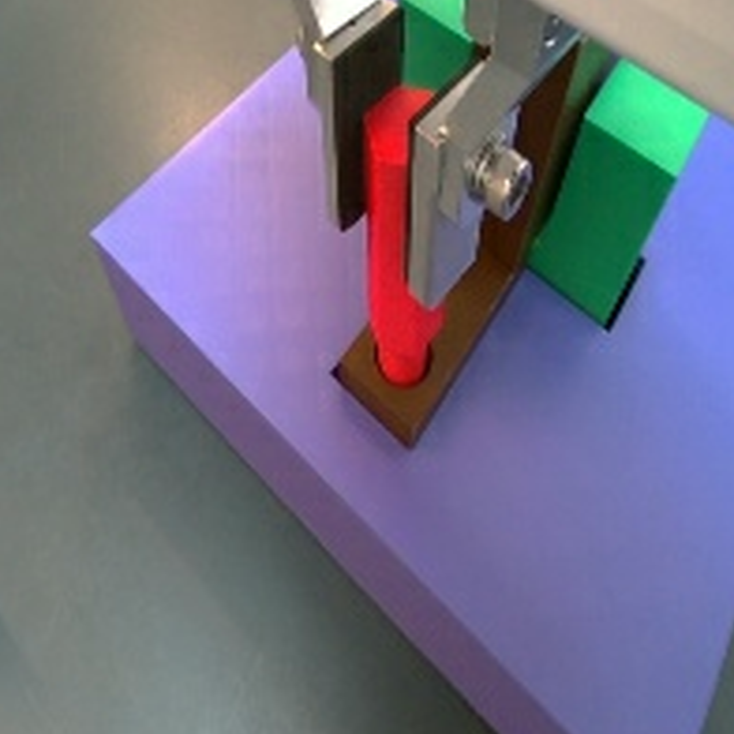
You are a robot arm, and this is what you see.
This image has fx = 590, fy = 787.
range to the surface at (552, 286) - 22 cm.
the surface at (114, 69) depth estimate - 33 cm.
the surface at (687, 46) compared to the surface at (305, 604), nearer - The surface at (687, 46).
